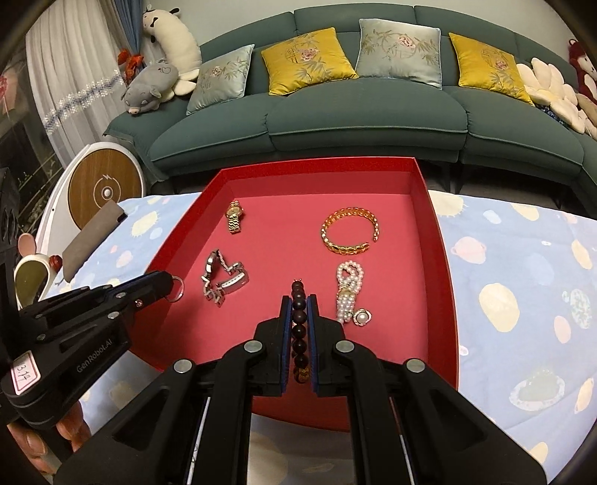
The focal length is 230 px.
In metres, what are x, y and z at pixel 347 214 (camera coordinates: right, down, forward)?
(0.052, -0.029, 0.241)

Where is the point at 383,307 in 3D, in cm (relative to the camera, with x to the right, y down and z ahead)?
(6.5, 5.1, 16.3)

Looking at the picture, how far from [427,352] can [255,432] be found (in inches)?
5.21

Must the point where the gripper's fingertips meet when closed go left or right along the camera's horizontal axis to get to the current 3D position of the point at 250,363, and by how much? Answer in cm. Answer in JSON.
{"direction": "left", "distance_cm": 1.8}

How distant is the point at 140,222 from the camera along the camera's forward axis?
1.128ft

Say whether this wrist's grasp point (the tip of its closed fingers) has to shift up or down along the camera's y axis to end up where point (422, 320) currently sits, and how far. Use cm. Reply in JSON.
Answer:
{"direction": "down", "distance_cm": 2.2}

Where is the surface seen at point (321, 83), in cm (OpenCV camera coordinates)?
(10.2, -71.8, 85.5)

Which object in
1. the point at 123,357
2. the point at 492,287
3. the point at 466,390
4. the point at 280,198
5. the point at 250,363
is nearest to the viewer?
the point at 250,363

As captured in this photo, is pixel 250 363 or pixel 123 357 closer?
pixel 250 363

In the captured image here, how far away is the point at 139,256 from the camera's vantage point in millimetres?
277

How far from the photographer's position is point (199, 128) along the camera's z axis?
0.846m

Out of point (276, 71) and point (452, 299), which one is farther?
point (276, 71)

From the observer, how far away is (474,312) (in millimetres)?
138

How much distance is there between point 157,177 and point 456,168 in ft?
4.860

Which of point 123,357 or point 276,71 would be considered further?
point 276,71

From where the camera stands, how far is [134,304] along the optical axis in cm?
11.1

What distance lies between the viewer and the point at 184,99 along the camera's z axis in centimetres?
109.8

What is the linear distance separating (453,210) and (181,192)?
140.3 centimetres

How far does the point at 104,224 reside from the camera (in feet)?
1.190

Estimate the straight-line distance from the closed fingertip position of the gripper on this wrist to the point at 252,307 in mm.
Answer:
76

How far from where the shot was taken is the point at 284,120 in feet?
2.353

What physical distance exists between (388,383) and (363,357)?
0.014m

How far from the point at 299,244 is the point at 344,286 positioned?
7.2 cm

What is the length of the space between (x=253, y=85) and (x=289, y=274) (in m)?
1.237

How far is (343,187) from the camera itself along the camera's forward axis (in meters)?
0.261

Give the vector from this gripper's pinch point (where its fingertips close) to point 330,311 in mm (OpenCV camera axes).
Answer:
(23, 18, 44)

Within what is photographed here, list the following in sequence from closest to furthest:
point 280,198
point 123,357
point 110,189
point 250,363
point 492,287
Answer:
1. point 250,363
2. point 492,287
3. point 123,357
4. point 280,198
5. point 110,189
